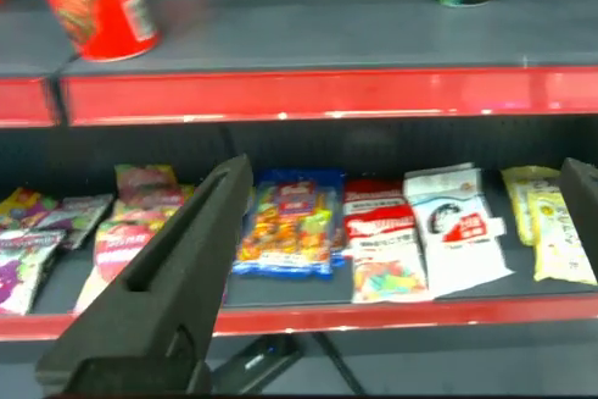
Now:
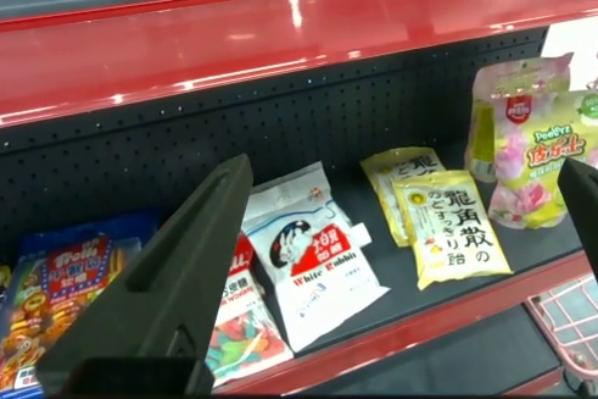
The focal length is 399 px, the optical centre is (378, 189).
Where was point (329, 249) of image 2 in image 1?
[471, 230]
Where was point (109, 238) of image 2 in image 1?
[315, 183]
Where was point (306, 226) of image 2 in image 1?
[456, 209]
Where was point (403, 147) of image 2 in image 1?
[540, 166]
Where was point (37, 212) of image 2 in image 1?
[274, 154]
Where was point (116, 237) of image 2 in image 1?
[319, 183]
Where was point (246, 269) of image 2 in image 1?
[410, 228]
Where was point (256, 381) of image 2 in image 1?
[404, 307]
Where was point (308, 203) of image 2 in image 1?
[460, 192]
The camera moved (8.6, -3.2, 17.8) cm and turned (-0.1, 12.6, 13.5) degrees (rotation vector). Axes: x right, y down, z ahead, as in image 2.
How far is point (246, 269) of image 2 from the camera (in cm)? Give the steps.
In image 1: (410, 228)
Lens distortion: small
With the camera's turn undone = (410, 228) rotated by (0.1, -12.6, -13.5) degrees = (331, 229)
Disparity in x = 331 − 246 = 85 px
Pixels from centre = 331 − 378 = -47 px
Depth = (focal length × move right − pixels from centre × move ahead) ÷ disparity = (399 × 8.6 − (-47) × 17.8) ÷ 85 = (3431.4 − (-836.6)) ÷ 85 = 4268 ÷ 85 = 50.2 cm
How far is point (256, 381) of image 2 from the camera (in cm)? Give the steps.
In image 1: (404, 307)
Lens distortion: small
With the camera's turn undone = (404, 307) rotated by (0.1, -12.6, -13.5) degrees = (344, 308)
Disparity in x = 344 − 256 = 88 px
Pixels from centre = 344 − 378 = -34 px
Depth = (focal length × move right − pixels from centre × move ahead) ÷ disparity = (399 × 8.6 − (-34) × 17.8) ÷ 88 = (3431.4 − (-605.2)) ÷ 88 = 4036.6 ÷ 88 = 45.9 cm
